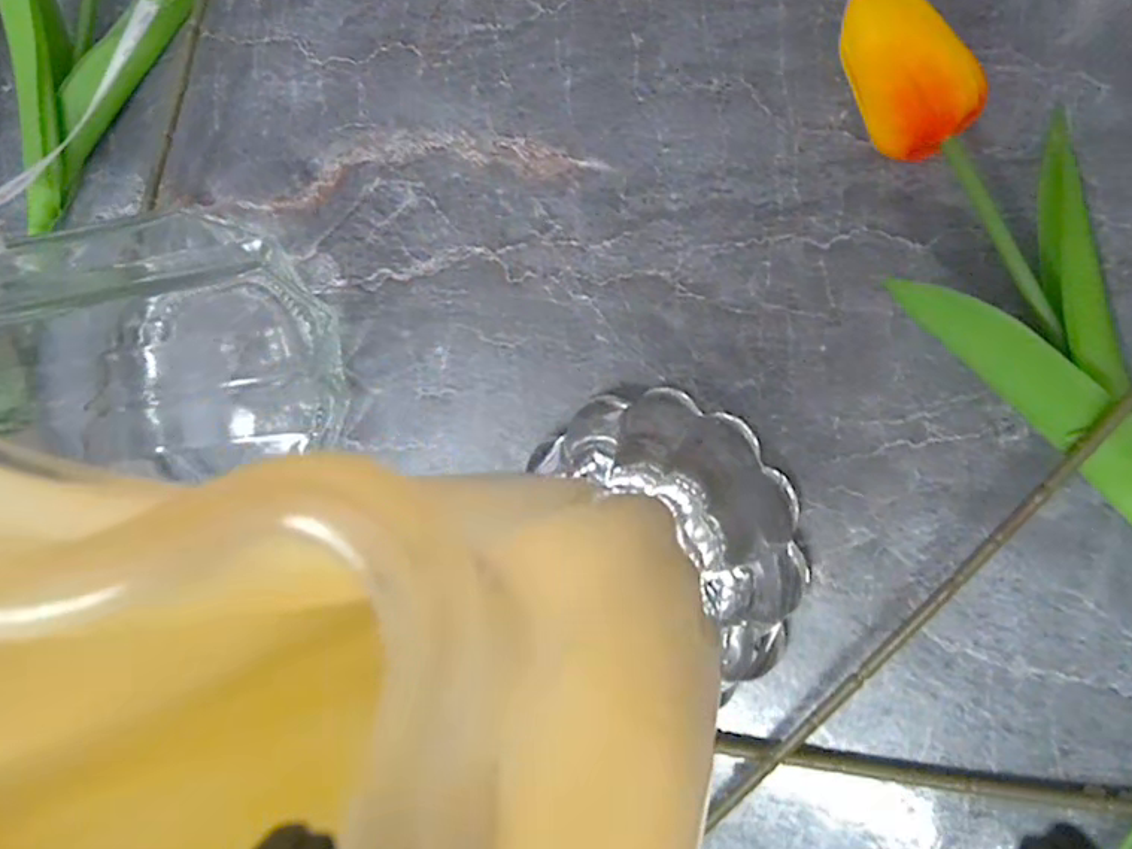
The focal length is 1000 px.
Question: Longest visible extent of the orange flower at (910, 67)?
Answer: Approximately 0.043 metres.

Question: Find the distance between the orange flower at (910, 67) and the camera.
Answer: Approximately 0.254 metres.

